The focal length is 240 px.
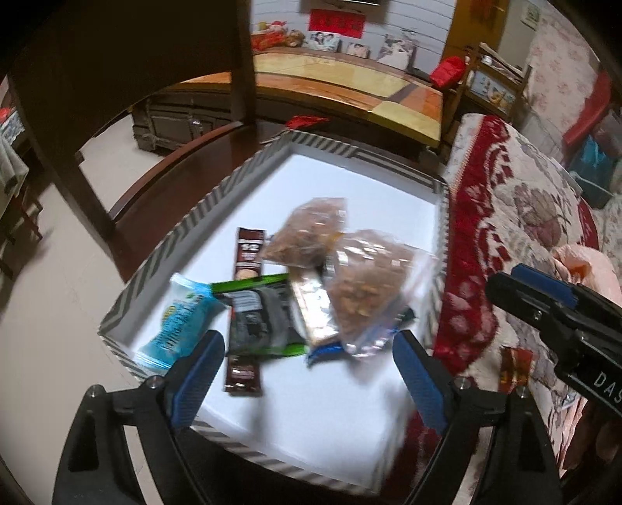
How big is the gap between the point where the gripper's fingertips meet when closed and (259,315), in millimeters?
35

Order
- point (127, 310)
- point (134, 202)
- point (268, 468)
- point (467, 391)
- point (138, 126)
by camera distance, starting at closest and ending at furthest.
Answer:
point (467, 391) < point (268, 468) < point (127, 310) < point (134, 202) < point (138, 126)

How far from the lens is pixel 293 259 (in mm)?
164

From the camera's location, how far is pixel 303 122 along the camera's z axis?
1.156ft

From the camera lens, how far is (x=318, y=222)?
6.59 inches

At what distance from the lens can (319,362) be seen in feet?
0.548

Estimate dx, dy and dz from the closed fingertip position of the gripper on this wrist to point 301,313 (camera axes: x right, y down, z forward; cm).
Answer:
(-0.4, -0.3, 3.6)

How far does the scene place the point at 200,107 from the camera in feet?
2.116

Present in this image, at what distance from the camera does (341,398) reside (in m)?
0.153

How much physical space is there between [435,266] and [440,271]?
0.018 m

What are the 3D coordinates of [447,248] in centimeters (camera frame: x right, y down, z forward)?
(12.6, -1.8, 18.9)

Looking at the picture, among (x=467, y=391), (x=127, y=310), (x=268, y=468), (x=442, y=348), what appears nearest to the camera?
(x=467, y=391)

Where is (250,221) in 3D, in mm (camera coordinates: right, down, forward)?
(-58, -48, 236)

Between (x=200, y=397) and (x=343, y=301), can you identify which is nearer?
(x=200, y=397)

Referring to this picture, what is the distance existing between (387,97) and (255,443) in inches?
29.77

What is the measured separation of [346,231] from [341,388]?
15.0 cm

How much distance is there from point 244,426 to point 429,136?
0.558 metres

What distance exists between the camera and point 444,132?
41.64 inches

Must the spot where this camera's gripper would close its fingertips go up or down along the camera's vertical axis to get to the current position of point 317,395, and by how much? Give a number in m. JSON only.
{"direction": "down", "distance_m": 0.056}

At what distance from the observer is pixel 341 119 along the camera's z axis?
0.478 m

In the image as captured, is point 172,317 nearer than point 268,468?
No

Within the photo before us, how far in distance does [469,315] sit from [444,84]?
1.487 meters

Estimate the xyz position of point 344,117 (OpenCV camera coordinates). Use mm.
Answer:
(85, -350, 471)

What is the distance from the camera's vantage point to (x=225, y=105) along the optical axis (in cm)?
60.3

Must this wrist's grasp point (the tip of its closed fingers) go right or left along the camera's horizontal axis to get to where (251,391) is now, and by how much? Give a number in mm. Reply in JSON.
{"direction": "left", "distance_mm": 39}

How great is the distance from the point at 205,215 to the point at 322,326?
150 millimetres

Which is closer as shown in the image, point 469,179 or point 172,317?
point 172,317
